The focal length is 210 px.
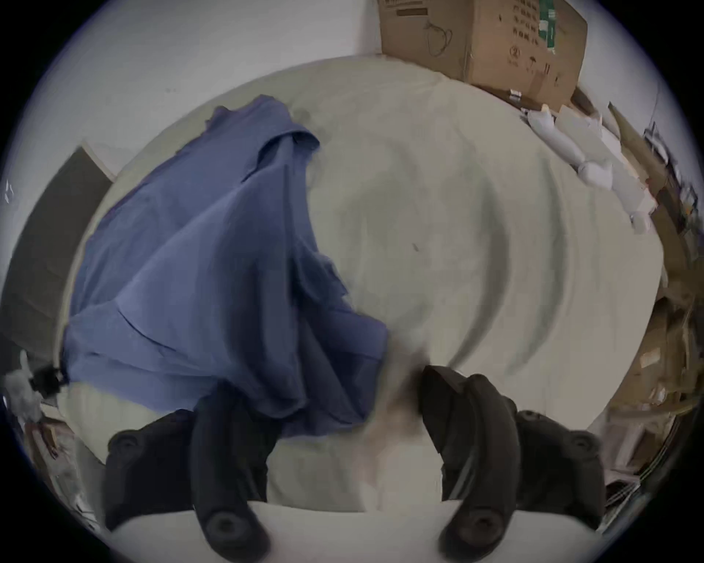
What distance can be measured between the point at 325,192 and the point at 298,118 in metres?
0.171

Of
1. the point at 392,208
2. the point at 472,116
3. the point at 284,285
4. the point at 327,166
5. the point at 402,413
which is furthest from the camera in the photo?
the point at 472,116

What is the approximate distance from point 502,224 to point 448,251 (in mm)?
58

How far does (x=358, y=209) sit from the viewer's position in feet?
0.455

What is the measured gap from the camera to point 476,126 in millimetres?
186

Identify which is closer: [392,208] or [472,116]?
[392,208]

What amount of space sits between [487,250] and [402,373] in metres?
0.096

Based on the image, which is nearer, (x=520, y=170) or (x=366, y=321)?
(x=366, y=321)

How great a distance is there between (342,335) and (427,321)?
47mm

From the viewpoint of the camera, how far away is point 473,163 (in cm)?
15.4

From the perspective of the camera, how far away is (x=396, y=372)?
0.325 feet

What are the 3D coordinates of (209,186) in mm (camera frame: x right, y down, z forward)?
(-159, -106, 181)

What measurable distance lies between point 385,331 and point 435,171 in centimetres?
13.7

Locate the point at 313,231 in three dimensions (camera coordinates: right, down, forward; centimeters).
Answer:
(-2.6, -3.3, 13.5)

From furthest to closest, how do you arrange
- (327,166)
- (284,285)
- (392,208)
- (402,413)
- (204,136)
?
(204,136) > (327,166) > (392,208) > (284,285) > (402,413)

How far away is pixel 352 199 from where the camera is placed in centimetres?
14.3

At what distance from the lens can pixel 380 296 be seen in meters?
0.115

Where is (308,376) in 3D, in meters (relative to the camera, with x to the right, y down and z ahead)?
(-0.023, 0.050, 0.102)

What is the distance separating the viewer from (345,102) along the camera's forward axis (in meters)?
0.225

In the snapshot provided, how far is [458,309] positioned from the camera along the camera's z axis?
0.350 ft

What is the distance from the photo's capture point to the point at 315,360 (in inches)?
4.12

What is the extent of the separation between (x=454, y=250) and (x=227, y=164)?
249 mm

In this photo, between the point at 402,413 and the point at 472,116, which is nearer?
the point at 402,413
